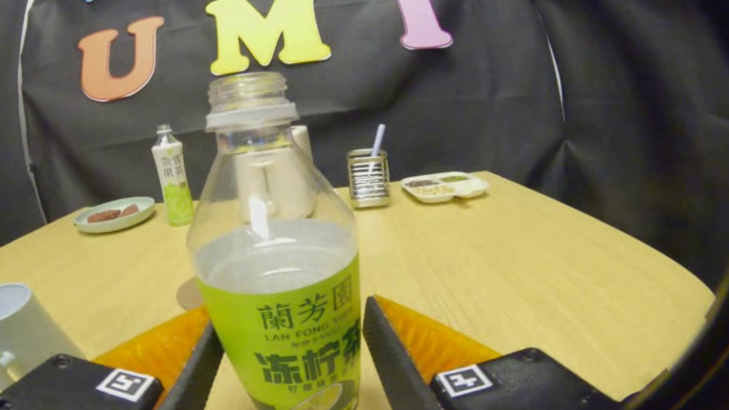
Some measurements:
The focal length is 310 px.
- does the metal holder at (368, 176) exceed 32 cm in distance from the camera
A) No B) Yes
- B
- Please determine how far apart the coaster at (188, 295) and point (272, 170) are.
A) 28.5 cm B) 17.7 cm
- A
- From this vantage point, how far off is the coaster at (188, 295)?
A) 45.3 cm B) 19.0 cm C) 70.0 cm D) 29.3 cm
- D
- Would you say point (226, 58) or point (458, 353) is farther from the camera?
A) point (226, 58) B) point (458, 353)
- A
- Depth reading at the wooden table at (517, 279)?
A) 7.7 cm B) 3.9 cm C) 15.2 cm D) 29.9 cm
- D
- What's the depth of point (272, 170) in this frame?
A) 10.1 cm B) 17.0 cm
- A
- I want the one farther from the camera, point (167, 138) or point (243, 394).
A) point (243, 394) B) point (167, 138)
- B
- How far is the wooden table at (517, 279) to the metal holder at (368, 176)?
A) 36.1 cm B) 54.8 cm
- A
